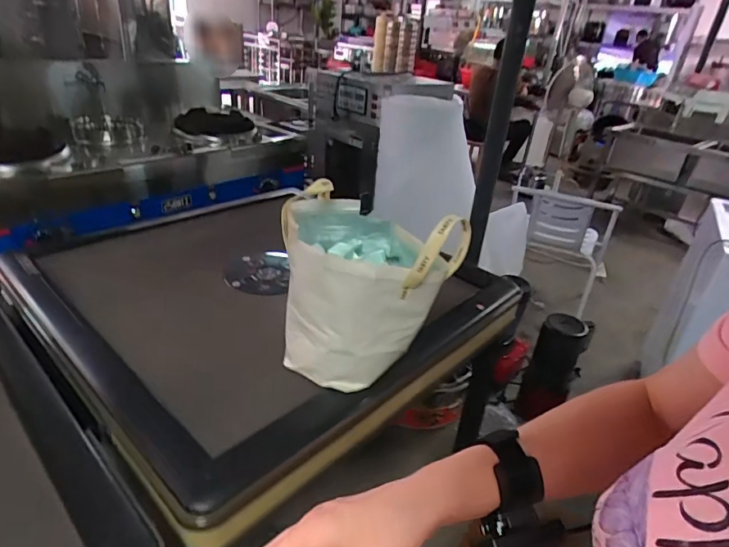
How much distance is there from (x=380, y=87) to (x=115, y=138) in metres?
1.205

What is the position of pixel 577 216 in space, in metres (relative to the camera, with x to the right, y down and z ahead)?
(1.117, -0.298, 2.440)

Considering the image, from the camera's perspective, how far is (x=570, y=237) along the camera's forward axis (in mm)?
2429

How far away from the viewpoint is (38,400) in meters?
0.771

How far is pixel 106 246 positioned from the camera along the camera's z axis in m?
1.244

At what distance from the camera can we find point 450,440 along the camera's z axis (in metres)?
1.742

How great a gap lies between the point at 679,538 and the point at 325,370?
2.253ft

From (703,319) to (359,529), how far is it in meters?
1.632

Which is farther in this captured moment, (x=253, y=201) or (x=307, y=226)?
(x=253, y=201)

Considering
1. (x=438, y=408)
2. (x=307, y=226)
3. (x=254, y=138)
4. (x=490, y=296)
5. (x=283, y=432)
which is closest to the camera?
(x=283, y=432)

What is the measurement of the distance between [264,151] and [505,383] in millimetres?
1542

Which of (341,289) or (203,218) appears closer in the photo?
(341,289)

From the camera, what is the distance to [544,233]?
250.8 centimetres

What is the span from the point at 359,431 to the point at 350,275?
0.949 ft

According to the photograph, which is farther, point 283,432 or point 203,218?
point 203,218

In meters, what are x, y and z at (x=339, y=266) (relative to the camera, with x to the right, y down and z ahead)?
(-0.041, -0.011, 0.768)

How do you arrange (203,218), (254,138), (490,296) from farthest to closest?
(254,138)
(203,218)
(490,296)

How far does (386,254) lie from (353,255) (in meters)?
0.070

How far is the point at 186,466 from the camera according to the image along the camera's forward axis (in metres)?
0.665

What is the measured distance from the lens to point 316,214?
35.93 inches

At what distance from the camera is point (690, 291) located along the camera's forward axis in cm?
155.8

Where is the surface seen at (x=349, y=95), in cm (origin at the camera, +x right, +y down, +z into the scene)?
(-7.5, -88.4, 231.2)

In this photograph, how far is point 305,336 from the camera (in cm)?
85.3
